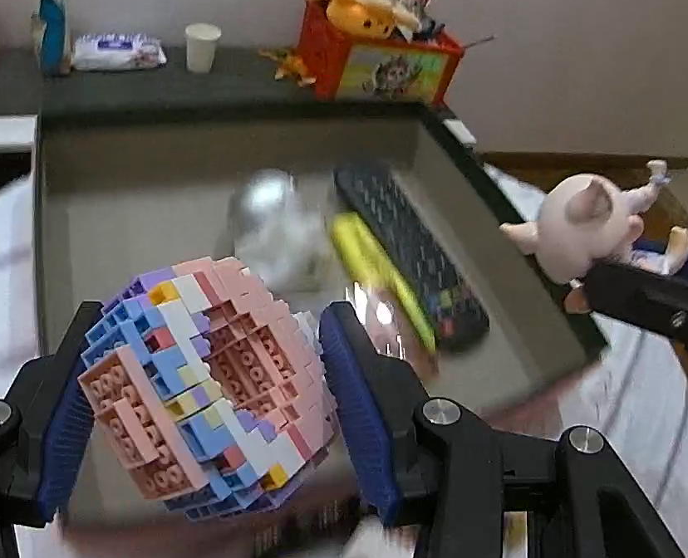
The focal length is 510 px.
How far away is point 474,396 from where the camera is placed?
0.937ft

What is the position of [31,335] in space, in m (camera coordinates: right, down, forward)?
(-0.153, 0.034, 0.222)

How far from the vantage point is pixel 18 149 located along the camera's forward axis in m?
0.70

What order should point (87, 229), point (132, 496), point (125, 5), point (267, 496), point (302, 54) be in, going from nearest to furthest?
point (267, 496)
point (132, 496)
point (87, 229)
point (125, 5)
point (302, 54)

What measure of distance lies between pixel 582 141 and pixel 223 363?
7.272 ft

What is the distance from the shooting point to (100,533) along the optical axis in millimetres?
145

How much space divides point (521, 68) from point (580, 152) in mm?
698

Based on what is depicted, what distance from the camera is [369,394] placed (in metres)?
0.09

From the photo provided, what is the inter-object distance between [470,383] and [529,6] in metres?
1.42

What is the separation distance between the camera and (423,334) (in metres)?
0.29

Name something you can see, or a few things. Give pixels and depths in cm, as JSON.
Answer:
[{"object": "open box", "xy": [514, 296], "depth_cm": 32.5}]

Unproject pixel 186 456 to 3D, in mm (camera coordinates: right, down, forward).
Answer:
(-24, 30, 78)

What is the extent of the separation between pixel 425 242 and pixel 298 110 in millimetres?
121

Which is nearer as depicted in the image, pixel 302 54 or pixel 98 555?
pixel 98 555

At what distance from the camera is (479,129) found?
5.423 ft

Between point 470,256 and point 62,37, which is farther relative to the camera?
point 62,37

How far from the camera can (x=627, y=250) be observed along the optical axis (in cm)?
16.5

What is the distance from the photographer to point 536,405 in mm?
247
